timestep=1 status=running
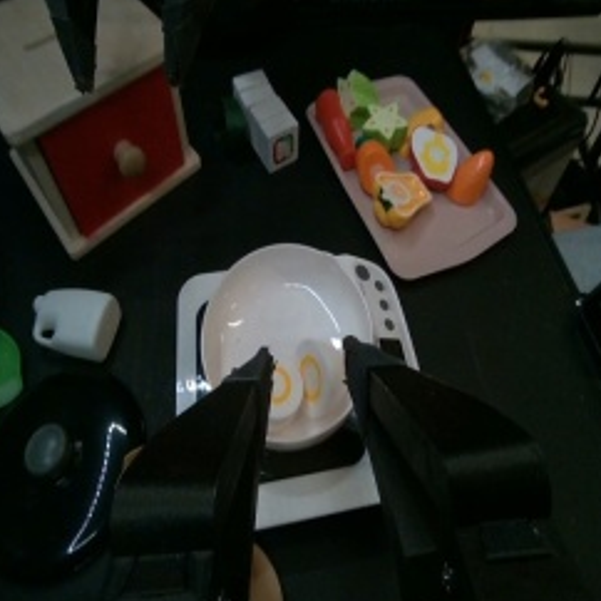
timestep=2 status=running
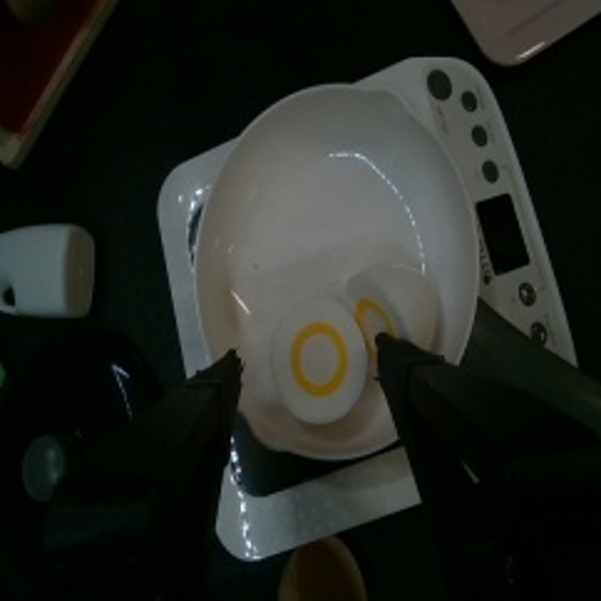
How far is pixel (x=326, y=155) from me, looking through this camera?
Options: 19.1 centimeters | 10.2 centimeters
19.1 centimeters
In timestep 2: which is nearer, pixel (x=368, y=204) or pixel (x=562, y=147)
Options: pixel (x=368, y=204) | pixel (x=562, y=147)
pixel (x=368, y=204)
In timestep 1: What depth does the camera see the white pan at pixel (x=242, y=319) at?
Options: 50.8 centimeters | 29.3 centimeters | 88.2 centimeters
29.3 centimeters
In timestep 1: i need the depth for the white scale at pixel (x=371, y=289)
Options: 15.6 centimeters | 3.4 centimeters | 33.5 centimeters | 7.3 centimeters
33.5 centimeters
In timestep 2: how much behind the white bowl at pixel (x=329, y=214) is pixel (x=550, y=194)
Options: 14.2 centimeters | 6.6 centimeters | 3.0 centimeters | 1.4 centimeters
3.0 centimeters
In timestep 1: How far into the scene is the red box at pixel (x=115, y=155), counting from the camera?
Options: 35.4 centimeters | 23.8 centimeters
35.4 centimeters
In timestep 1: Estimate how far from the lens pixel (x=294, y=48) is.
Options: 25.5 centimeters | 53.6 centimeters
53.6 centimeters
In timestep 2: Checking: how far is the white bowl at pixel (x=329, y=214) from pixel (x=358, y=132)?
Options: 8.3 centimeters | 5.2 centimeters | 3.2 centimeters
3.2 centimeters
